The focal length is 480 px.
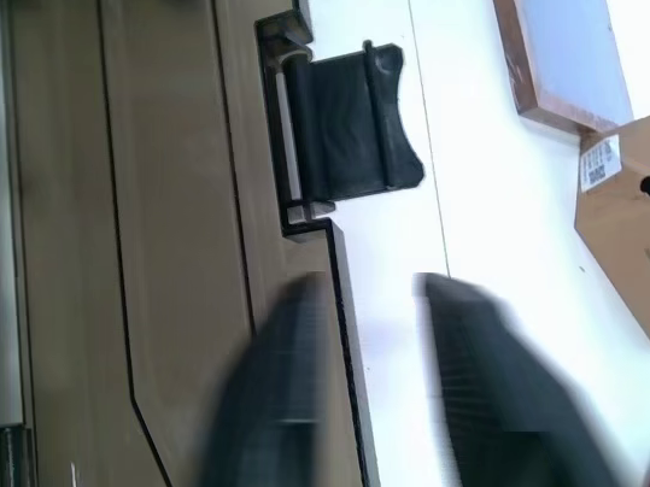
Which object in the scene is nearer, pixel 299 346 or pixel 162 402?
pixel 299 346

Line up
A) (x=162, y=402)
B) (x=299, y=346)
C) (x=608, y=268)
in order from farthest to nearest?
(x=608, y=268), (x=162, y=402), (x=299, y=346)

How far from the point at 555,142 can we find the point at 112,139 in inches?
16.49

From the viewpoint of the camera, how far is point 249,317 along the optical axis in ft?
0.343

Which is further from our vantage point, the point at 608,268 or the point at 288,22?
the point at 608,268

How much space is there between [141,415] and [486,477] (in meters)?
0.078

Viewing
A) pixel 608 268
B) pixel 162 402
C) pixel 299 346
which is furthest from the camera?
pixel 608 268

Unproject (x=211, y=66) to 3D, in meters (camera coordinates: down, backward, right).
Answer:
(-0.042, -0.114, -0.027)

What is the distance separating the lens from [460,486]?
72mm

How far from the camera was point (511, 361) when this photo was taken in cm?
7.0

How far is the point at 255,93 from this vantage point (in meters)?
0.110

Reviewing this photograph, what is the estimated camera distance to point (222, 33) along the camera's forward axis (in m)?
0.115

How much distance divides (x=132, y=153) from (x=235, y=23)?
4.1cm

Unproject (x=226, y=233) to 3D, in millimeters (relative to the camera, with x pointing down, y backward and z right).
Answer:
(-2, -109, -23)

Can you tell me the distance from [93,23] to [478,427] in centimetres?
14.0

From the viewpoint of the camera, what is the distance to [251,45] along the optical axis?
0.371 feet

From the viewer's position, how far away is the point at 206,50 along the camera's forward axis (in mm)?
115

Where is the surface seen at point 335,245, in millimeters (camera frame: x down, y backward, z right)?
(0, -109, 3)

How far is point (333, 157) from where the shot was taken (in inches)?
4.35

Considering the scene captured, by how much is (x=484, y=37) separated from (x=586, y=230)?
7.36 inches

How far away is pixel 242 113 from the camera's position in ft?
0.362

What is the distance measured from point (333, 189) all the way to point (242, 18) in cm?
4.8
